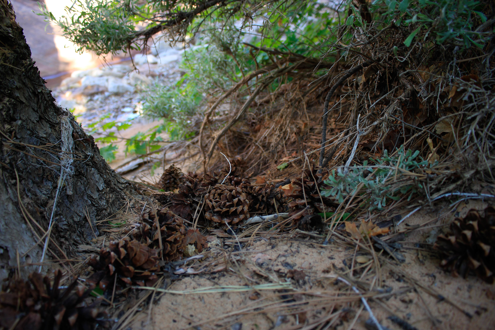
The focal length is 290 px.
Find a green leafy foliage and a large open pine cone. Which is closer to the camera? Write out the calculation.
Green leafy foliage: pixel (375, 179), depth ≈ 42.7 cm
Large open pine cone: pixel (125, 263), depth ≈ 35.3 cm
Compare the depths: 35.3 < 42.7
Answer: large open pine cone
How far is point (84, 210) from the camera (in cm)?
45.2
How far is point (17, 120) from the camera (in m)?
0.407
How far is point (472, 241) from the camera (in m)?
0.311
